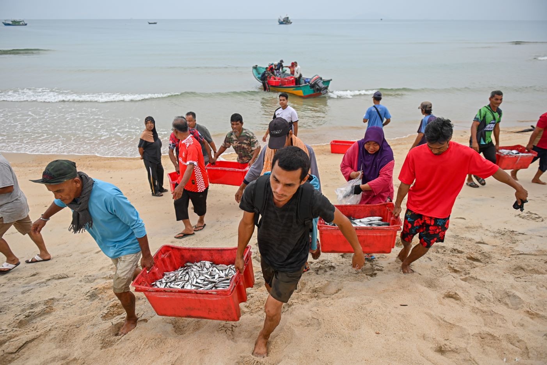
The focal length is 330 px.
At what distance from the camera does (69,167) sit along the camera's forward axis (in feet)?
9.40

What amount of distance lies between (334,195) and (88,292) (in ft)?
17.0

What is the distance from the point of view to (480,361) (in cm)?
298

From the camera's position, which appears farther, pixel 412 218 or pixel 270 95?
pixel 270 95

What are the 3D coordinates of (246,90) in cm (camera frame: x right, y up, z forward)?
(-196, 670, 2444)

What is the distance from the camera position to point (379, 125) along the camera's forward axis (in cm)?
884

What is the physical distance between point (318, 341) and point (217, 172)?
410cm

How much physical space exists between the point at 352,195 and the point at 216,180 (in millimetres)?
3064

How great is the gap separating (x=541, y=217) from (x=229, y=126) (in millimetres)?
12399

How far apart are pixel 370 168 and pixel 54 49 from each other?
2312 inches

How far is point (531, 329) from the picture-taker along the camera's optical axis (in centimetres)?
326

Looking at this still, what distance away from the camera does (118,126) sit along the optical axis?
50.5 feet

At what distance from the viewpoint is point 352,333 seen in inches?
133

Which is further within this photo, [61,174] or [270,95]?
[270,95]

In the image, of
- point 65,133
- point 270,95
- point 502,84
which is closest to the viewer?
point 65,133

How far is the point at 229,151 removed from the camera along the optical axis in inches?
479

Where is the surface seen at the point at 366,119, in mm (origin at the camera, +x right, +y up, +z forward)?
(2513, 1691, 9016)

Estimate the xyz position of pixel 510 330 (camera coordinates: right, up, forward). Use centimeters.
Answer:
(232, -145, 327)

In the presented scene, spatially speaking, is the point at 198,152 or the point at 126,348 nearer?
the point at 126,348

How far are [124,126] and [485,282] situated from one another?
50.1 feet

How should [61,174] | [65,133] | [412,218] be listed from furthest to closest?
[65,133], [412,218], [61,174]

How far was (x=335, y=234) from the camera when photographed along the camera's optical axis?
3945 millimetres

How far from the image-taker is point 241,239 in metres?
3.10
